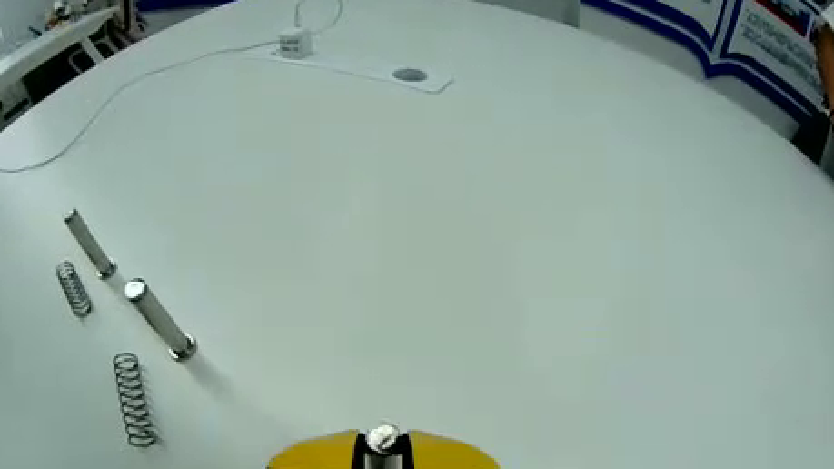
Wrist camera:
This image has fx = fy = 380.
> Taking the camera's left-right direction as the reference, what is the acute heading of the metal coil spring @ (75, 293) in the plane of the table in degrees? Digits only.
33
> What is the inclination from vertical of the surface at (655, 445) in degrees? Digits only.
90
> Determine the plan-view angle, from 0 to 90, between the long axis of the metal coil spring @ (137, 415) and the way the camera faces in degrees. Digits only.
37
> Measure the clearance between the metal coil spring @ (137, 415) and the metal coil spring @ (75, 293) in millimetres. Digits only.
50
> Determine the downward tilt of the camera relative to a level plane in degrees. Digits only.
46
